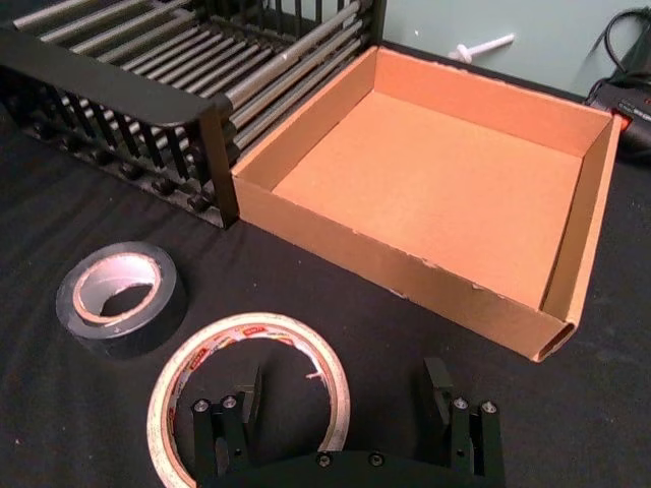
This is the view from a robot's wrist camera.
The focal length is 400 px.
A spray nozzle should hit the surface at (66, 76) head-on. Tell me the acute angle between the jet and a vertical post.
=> 3°
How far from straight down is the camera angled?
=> 40°
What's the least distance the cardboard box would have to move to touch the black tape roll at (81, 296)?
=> 2.2 in
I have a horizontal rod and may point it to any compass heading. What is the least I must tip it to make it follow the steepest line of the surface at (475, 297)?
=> 88°
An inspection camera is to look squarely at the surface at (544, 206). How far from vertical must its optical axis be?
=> 1°
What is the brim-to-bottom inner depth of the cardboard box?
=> 1.5 in
